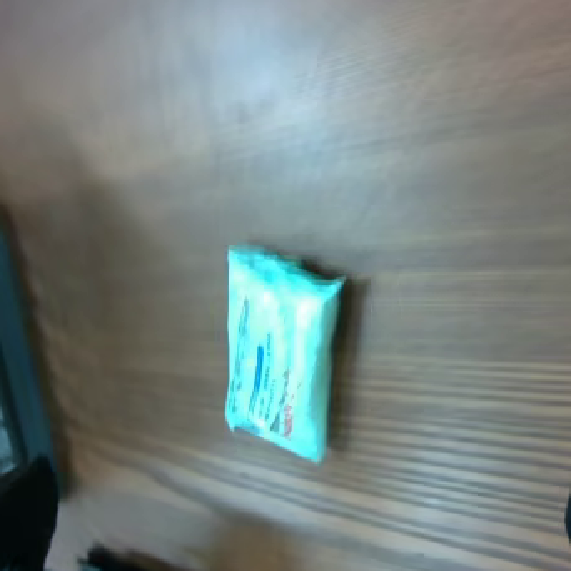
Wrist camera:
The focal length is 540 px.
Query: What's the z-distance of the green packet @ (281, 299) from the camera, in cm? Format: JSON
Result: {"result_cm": 31.2}
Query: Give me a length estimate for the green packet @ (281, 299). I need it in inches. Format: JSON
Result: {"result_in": 4.4}
